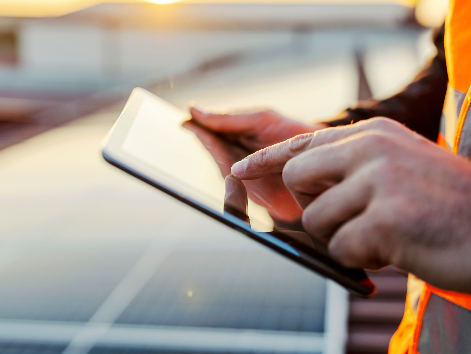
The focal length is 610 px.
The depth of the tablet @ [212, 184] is 18 inches.
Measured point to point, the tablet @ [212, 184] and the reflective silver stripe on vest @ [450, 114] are 8 inches apart.
